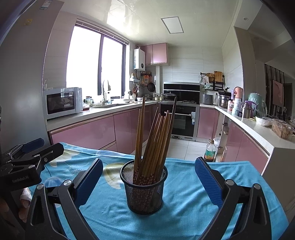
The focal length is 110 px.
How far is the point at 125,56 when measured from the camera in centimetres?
218.9

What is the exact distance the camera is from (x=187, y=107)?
2.165 metres

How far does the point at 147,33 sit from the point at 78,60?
5.066 ft

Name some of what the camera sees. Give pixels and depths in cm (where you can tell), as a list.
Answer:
- blue tablecloth (188, 199): 22.1 cm
- mesh cup (144, 186)
- chopsticks (154, 140): 24.4 cm

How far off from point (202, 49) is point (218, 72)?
2.325ft

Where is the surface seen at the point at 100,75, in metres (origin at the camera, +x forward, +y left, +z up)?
(1.715, 0.836, 0.924)

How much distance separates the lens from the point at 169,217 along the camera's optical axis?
0.179 meters

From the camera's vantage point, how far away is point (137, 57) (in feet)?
7.429

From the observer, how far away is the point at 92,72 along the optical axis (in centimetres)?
155.5

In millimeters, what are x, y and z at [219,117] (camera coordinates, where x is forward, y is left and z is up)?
(1677, -1232, 175)

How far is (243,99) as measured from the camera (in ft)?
3.773

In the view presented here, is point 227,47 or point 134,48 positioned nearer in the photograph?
point 227,47

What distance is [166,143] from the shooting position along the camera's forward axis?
0.208m

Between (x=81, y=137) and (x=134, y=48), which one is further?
(x=134, y=48)

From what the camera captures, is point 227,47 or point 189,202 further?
point 227,47

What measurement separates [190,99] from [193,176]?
2454 millimetres

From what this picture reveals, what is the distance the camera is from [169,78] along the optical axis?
268.6 centimetres

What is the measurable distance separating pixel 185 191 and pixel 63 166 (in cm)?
41.9
